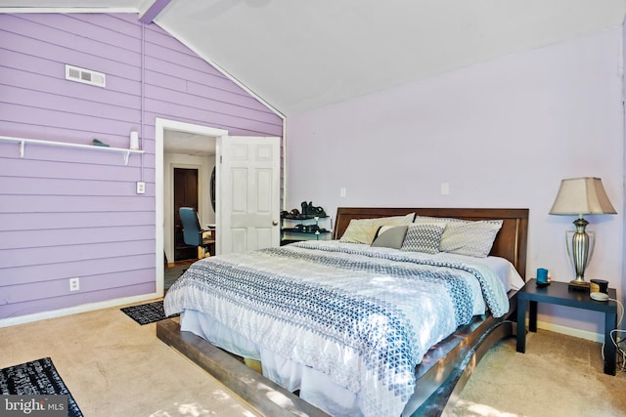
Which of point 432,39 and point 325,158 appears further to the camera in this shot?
point 325,158

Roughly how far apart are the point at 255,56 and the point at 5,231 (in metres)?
3.08

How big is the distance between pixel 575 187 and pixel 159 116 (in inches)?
159

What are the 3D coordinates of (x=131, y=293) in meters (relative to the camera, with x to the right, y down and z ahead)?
(-1.98, 0.93, 3.77)

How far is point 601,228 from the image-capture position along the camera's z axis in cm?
276

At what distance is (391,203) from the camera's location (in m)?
4.02

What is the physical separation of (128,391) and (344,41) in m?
3.50

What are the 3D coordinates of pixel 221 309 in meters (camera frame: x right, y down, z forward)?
(-0.58, 0.63, 2.17)

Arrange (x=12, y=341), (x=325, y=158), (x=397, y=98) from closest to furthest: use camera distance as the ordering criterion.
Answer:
(x=12, y=341)
(x=397, y=98)
(x=325, y=158)

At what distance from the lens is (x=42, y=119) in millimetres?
3188

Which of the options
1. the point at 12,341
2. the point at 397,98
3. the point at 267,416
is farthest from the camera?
the point at 397,98

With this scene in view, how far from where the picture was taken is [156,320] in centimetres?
317

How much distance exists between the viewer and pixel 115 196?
363 cm

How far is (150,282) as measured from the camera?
3912 mm

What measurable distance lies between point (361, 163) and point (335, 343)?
3.08 m

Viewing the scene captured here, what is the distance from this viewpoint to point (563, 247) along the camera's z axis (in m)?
2.92

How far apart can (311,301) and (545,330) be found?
2493 mm

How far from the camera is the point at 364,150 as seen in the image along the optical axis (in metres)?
4.30

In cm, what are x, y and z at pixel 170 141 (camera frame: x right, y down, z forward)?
(-235, -112, 570)

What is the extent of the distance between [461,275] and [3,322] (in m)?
3.79

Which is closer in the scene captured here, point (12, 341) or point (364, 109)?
point (12, 341)

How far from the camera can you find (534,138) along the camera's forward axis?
307cm

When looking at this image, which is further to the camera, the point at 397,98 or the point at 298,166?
the point at 298,166
